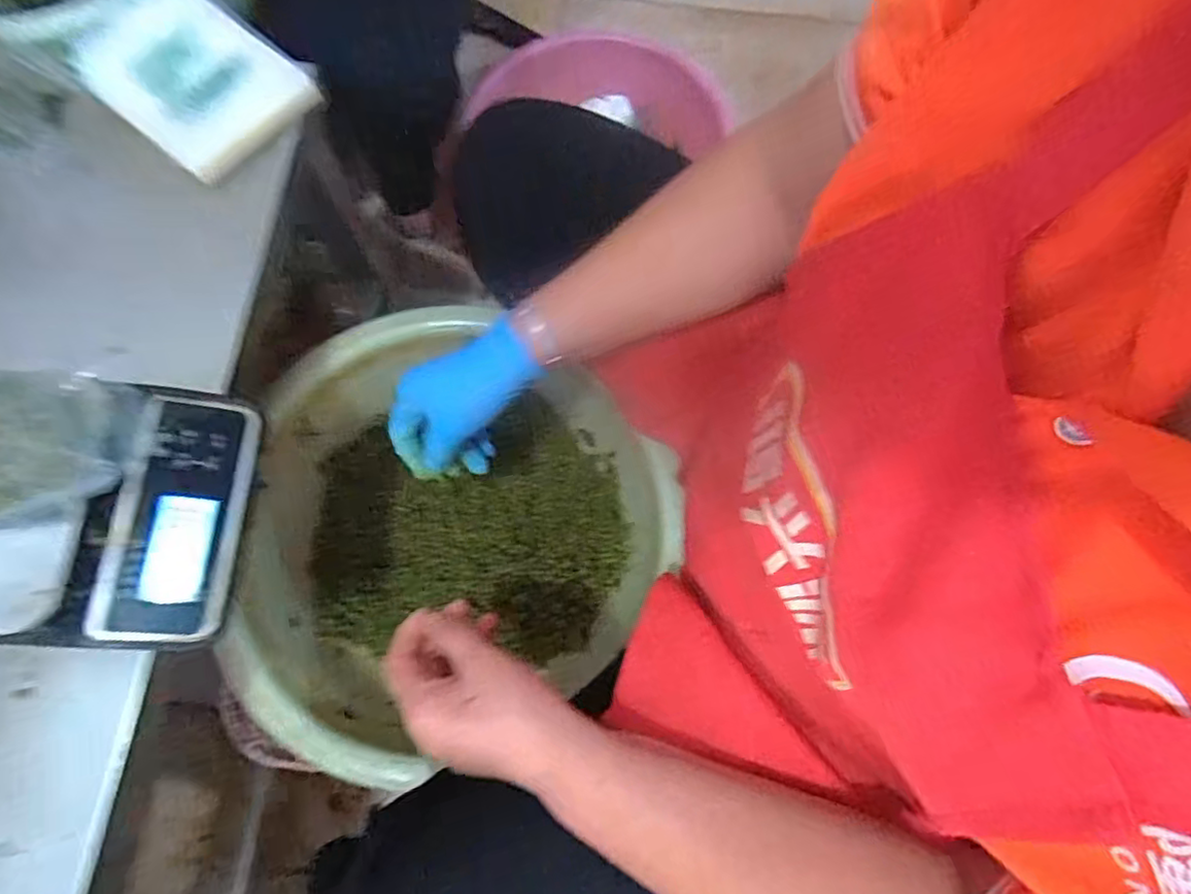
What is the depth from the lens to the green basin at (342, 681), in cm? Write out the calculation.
Edge pixels: (403, 311), (403, 794)
Physical span across the view ≈ 42.6 cm
Apparent span = 794 − 311 = 483 px
Focal length ≈ 640 px
Depth = focal length × physical span / apparent span = 640 × 42.6 / 483 = 56.4 cm
